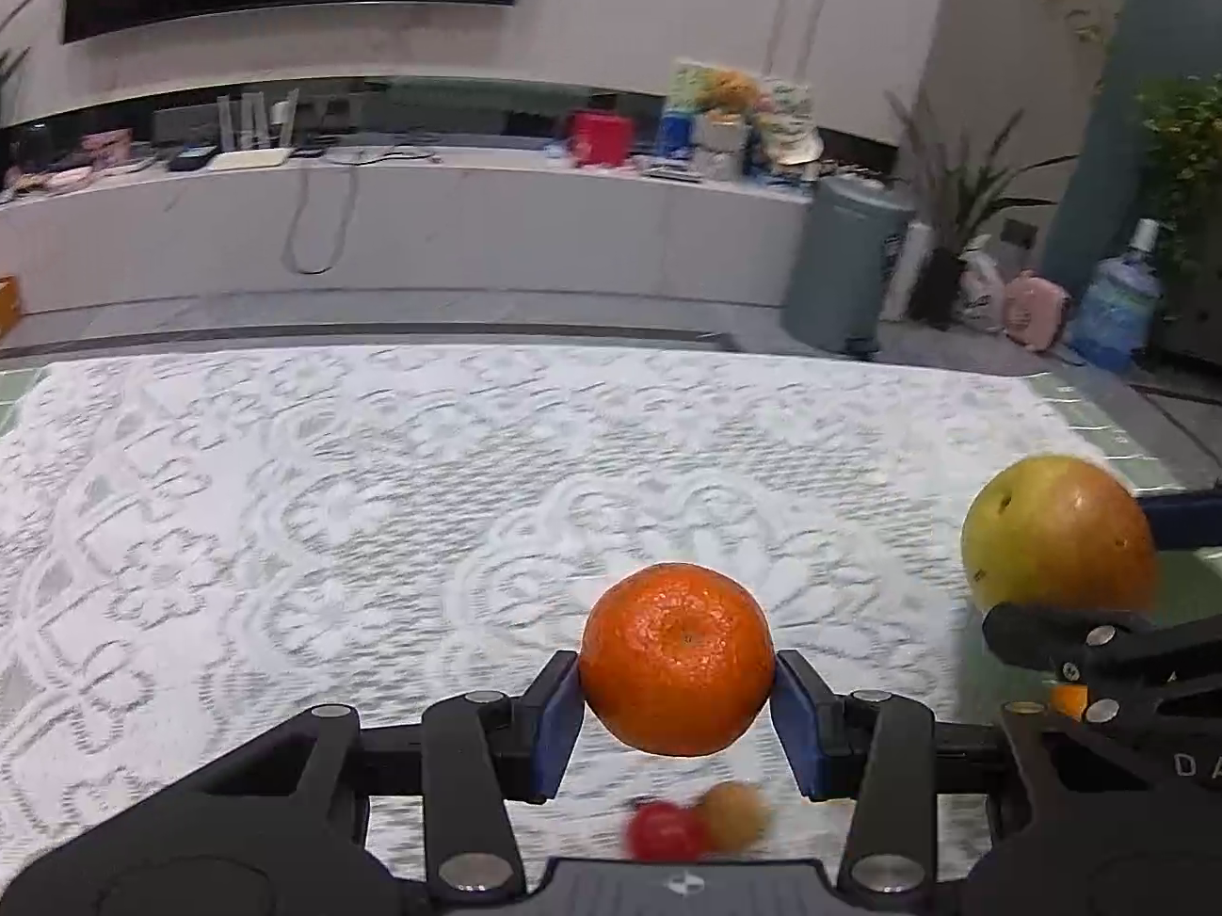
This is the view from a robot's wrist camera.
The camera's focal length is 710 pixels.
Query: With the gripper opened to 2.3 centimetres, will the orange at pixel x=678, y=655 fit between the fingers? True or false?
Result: False.
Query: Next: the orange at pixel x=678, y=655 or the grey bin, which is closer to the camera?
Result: orange
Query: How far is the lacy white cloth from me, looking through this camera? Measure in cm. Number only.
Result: 28.6
